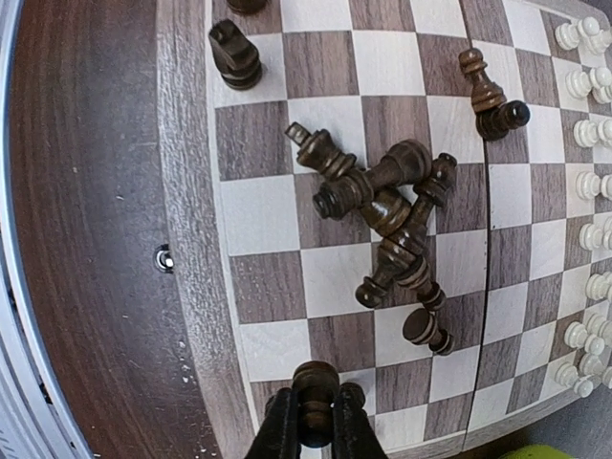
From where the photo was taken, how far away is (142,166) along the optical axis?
0.474ft

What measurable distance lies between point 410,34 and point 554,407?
0.256 m

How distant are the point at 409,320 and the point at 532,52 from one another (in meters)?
0.154

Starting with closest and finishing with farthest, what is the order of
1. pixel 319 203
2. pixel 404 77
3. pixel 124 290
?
pixel 319 203 → pixel 404 77 → pixel 124 290

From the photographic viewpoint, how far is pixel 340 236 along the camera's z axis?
0.133m

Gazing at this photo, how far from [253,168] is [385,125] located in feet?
0.186

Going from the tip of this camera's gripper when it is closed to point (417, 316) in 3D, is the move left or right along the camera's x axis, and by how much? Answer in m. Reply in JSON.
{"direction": "right", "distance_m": 0.045}

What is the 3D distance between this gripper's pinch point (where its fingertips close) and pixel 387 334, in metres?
0.059

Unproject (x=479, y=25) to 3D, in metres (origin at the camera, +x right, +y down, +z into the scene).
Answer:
(0.083, -0.099, 0.124)

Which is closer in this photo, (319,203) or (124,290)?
(319,203)

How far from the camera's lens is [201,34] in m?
0.117

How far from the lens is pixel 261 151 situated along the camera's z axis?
0.126 metres

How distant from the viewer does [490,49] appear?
126 mm

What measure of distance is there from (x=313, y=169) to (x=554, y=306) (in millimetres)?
158

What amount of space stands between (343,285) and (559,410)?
256mm

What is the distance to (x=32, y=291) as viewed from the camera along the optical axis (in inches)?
5.79

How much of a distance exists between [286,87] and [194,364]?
0.129 meters

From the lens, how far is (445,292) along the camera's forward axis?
0.140 meters

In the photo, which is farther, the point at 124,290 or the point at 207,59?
the point at 124,290

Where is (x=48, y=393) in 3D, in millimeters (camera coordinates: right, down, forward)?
(-185, 118, 156)

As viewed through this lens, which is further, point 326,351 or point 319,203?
point 326,351

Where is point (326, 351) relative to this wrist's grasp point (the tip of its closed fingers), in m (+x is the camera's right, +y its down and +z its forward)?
(0.005, 0.001, 0.047)

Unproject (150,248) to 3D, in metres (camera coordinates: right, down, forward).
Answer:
(-0.081, 0.011, 0.151)

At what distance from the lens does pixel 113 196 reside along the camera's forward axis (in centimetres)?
14.5

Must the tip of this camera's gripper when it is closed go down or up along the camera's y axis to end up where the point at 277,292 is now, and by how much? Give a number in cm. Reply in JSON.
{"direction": "up", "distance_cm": 2.7}

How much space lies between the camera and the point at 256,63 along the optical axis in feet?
0.343

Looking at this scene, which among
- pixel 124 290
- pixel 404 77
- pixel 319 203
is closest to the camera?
pixel 319 203
